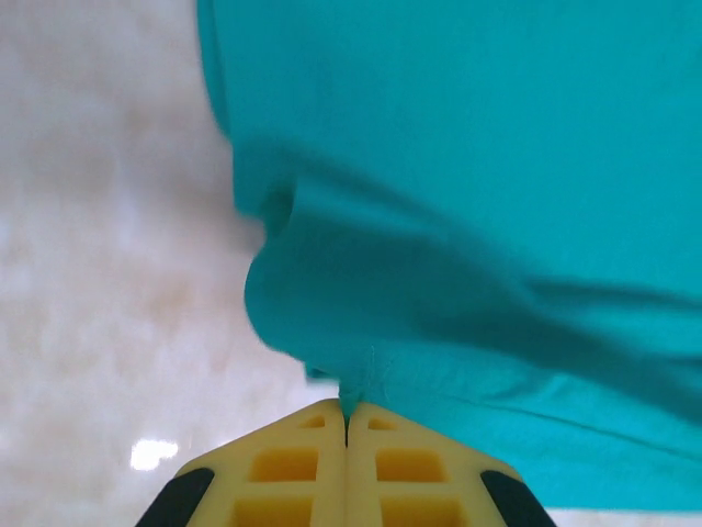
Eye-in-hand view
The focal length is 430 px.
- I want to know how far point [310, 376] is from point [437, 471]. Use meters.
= 0.148
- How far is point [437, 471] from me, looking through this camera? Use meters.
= 0.069
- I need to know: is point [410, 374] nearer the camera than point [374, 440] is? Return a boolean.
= False
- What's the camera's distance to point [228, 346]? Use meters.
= 0.206
